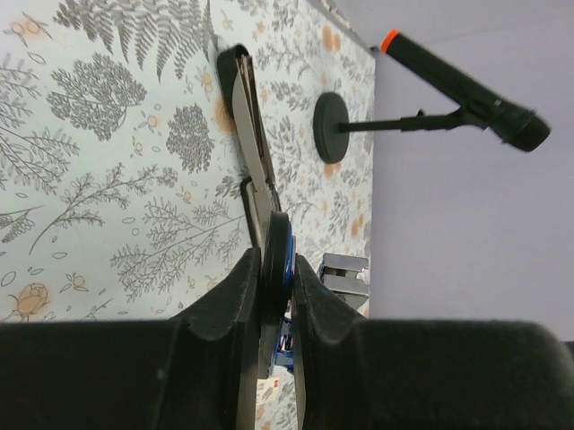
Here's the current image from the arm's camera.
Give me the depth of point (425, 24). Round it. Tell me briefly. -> It's roughly 0.67 m from the lens.
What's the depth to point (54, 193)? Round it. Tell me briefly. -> It's about 0.23 m away.
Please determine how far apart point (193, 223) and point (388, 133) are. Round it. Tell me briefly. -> Estimated: 0.62 m.
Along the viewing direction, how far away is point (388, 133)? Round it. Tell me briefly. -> About 0.82 m from the camera.
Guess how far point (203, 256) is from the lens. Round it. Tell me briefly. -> Around 0.35 m.
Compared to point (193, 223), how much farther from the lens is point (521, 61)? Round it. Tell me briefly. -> Something like 0.34 m.
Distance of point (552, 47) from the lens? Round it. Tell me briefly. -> The camera is 0.65 m from point (552, 47).
